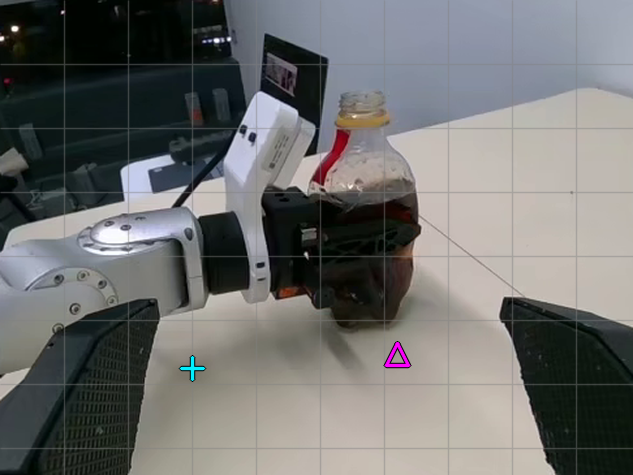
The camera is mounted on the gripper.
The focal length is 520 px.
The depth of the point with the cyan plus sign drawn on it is 0.322 meters.
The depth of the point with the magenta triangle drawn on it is 0.328 meters.
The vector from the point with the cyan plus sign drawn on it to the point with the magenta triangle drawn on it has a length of 0.130 meters.
